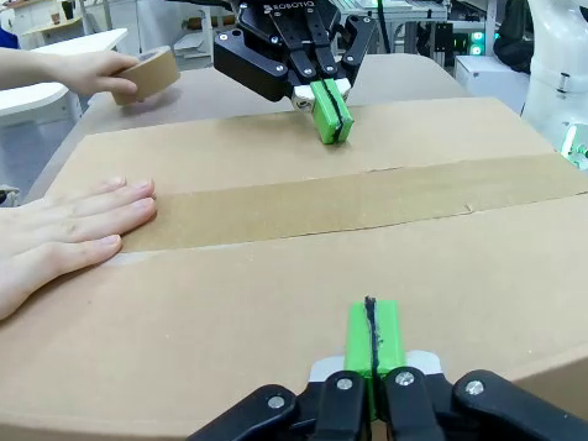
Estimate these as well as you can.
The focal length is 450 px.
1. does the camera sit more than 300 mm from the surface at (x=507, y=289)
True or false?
false
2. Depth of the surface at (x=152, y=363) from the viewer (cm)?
16.3 cm
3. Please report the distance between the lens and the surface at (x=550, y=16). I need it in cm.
56.4 cm
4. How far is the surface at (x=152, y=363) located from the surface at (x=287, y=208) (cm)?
10.9 cm
